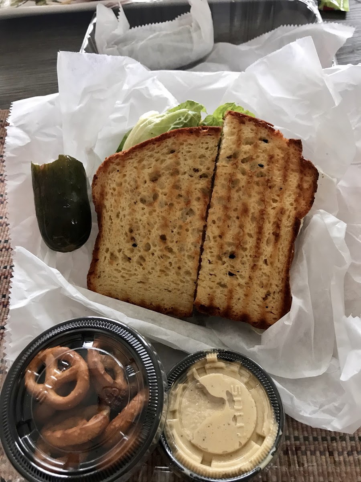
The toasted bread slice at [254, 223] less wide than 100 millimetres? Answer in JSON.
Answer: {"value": true}
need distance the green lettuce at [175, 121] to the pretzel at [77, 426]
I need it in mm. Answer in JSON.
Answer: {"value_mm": 198}
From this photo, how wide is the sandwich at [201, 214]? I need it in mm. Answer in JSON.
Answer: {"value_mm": 151}
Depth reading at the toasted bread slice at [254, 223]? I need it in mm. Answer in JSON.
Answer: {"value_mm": 381}
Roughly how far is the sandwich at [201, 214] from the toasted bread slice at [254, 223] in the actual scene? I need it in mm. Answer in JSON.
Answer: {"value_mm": 33}
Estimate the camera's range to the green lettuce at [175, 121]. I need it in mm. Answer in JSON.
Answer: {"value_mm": 395}
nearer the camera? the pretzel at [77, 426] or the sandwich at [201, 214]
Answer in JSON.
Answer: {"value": "pretzel"}
